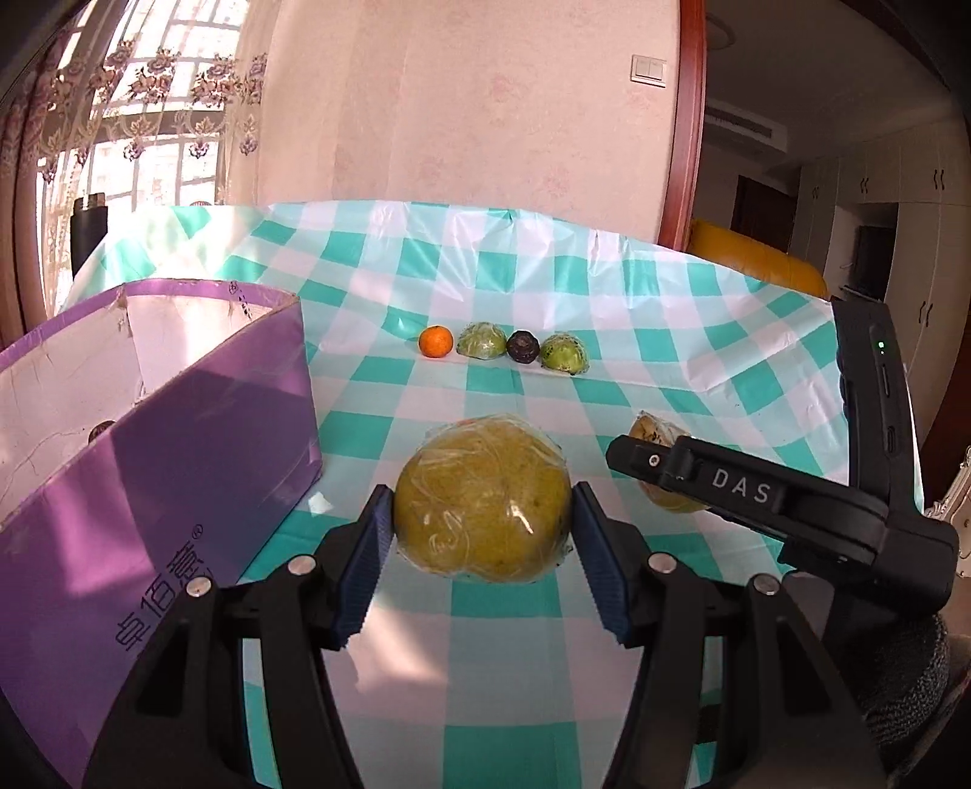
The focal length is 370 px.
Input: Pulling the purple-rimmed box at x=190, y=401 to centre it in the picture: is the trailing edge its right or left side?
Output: left
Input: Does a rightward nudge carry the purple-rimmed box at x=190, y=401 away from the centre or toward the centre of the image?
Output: toward the centre
